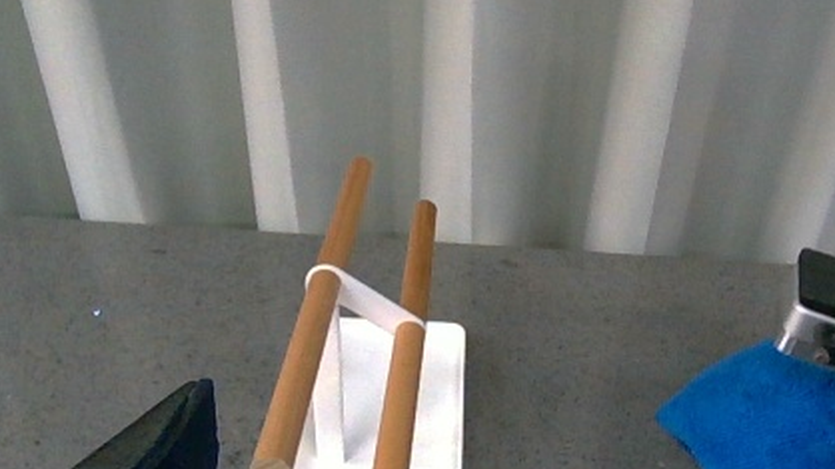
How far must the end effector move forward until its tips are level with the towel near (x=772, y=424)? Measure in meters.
0.140 m
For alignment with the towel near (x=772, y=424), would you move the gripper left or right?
right
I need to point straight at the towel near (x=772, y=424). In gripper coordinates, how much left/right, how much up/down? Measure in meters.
0.103 m right / 0.130 m down
